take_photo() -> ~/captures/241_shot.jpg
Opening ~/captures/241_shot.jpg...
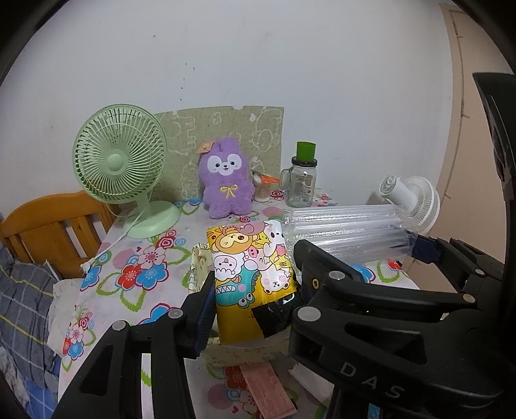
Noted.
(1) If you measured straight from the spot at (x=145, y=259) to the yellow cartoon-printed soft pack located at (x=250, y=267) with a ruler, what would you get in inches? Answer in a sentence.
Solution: I'd say 14.4 inches.
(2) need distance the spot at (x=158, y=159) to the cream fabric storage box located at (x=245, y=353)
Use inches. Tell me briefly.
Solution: About 14.7 inches.
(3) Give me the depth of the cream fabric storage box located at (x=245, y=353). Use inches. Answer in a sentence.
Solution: The depth is 7.0 inches.
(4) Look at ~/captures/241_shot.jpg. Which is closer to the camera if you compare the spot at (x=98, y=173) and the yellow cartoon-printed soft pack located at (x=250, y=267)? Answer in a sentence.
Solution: The yellow cartoon-printed soft pack located at (x=250, y=267) is closer.
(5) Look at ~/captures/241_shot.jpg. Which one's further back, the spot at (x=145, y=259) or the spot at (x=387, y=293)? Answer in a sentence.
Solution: It would be the spot at (x=145, y=259).
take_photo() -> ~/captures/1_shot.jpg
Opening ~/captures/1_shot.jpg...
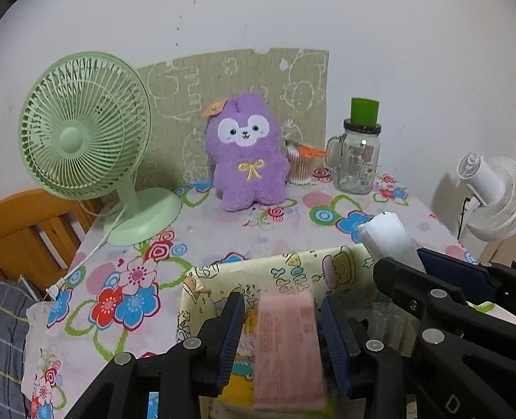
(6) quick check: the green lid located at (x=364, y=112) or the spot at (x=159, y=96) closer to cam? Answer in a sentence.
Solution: The green lid located at (x=364, y=112) is in front.
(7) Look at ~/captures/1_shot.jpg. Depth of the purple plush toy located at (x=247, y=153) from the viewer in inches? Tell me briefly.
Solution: Somewhere near 15.6 inches.
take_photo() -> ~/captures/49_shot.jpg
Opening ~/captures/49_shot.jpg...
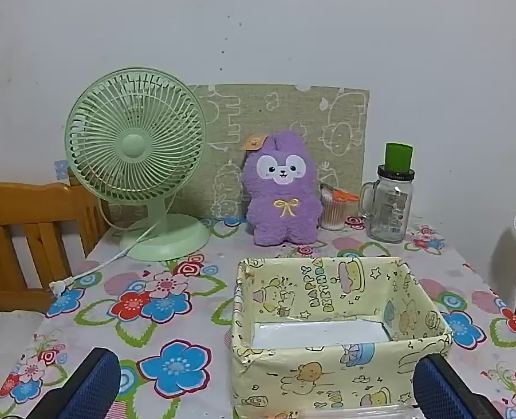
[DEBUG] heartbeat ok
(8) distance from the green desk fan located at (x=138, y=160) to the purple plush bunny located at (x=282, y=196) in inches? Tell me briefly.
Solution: 10.3 inches
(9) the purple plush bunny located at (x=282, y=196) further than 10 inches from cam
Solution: yes
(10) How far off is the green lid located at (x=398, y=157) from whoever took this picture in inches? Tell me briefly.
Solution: Depth: 23.7 inches.
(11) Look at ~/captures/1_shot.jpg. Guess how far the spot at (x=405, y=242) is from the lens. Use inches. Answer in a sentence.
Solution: It's 4.6 inches away.
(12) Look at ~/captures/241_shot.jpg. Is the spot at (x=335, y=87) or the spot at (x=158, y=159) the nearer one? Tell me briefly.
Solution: Looks like the spot at (x=158, y=159).
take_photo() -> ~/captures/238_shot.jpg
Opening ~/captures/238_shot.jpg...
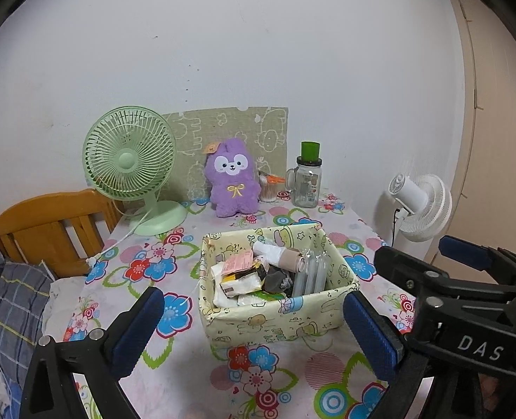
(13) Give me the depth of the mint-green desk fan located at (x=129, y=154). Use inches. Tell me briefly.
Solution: Somewhere near 14.4 inches.
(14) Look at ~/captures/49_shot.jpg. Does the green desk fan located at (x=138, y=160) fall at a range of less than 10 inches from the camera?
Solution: no
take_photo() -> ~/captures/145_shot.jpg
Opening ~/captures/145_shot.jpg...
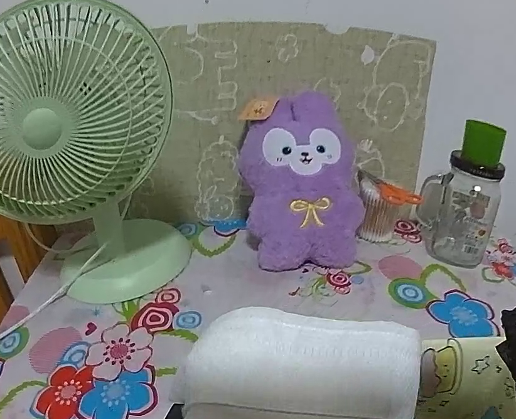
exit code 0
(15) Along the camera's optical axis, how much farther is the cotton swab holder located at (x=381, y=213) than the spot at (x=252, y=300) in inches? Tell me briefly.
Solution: Close to 3.7 inches.
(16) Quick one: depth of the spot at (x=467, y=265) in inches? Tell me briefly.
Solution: 17.4 inches or so.
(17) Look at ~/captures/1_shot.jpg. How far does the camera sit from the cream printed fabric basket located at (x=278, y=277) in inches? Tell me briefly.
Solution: 7.5 inches from the camera.
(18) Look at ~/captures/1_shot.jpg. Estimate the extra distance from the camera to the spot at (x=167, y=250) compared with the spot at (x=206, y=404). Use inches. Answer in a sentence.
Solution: It's 9.5 inches deeper.
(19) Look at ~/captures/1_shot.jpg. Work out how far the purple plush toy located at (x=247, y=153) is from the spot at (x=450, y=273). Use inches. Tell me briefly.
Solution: Around 13.7 inches, point to point.
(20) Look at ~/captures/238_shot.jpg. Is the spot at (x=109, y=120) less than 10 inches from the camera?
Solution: no
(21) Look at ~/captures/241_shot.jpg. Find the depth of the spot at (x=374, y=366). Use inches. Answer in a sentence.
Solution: It's roughly 1.5 inches from the lens.
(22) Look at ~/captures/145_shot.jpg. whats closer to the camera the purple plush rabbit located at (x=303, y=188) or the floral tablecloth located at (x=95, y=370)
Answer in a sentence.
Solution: The floral tablecloth is closest.
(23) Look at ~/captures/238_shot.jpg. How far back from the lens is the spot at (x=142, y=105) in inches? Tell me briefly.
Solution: Depth: 20.2 inches.
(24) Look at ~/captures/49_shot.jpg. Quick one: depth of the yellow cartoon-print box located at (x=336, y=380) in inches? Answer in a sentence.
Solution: It's 10.4 inches away.
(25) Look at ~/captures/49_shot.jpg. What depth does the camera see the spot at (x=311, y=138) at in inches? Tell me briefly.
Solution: About 28.2 inches.
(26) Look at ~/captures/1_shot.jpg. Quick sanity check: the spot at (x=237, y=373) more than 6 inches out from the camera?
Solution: no
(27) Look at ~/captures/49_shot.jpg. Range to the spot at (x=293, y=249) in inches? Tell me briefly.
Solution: About 24.6 inches.
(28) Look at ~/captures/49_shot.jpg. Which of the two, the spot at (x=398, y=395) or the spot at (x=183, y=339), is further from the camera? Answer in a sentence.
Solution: It's the spot at (x=183, y=339).
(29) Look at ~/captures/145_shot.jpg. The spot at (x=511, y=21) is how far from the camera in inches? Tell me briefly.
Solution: Around 17.3 inches.
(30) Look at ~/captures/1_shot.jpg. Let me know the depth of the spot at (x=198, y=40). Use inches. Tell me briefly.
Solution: Close to 14.5 inches.
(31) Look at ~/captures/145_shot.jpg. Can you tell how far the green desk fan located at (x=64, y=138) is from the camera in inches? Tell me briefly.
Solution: About 11.2 inches.
